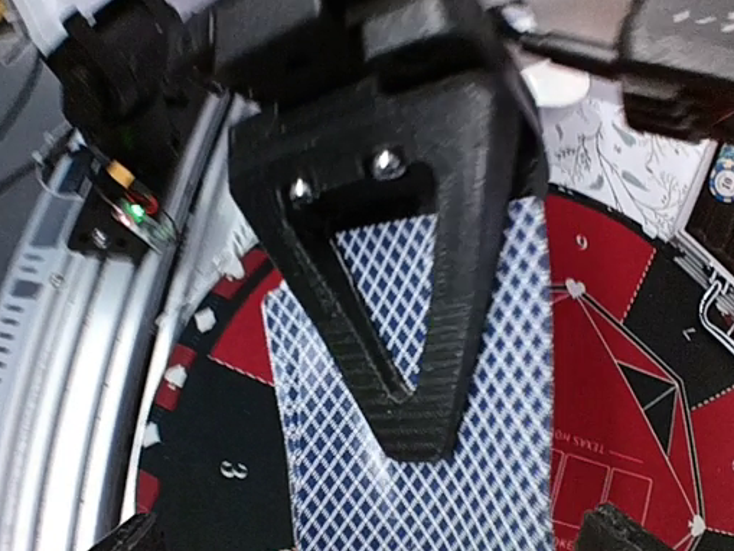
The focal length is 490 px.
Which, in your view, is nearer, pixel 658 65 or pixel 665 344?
pixel 658 65

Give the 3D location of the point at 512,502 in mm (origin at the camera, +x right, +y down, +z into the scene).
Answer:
(30, 46, 90)

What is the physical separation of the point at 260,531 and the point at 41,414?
0.167 metres

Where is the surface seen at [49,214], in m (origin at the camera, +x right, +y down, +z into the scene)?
(-0.257, -0.052, 0.340)

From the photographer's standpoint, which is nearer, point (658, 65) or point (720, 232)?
point (658, 65)

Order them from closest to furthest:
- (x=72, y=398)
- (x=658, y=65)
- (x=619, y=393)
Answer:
1. (x=658, y=65)
2. (x=72, y=398)
3. (x=619, y=393)

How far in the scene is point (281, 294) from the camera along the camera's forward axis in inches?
4.84

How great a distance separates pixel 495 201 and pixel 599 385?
0.894 feet

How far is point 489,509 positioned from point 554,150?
38.3cm

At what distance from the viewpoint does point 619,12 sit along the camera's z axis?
3.52 inches

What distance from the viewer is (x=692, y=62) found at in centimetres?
7.2

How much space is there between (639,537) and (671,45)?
0.092m

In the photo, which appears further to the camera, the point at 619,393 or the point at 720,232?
the point at 720,232

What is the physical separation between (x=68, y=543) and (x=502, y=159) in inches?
12.53

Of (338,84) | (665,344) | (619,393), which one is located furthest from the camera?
(665,344)

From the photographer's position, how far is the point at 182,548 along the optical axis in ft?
0.796

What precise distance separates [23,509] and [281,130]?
30.4 centimetres

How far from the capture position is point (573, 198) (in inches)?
15.12

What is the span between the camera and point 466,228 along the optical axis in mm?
91

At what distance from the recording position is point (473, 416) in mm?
98

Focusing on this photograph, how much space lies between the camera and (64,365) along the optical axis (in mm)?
288

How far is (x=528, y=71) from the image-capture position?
39.4 cm

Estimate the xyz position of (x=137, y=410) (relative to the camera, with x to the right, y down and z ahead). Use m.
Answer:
(-0.147, 0.085, 0.284)
